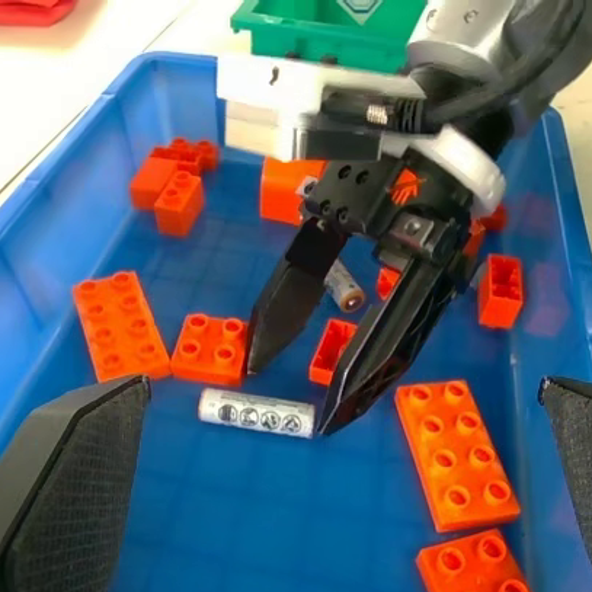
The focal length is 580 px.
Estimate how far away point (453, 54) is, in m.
0.189
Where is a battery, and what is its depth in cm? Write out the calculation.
Position in the image: (253, 413)
Endpoints: (200, 404), (313, 422)
Size in the image = sqrt((313 - 200)^2 + (422 - 404)^2) = 114 px
Actual size ≈ 4.4 cm
Distance from the camera = focal length * actual size / size in the image = 580 * 4.4 / 114 = 22.4 cm
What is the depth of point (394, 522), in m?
0.204
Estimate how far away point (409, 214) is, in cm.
20.2
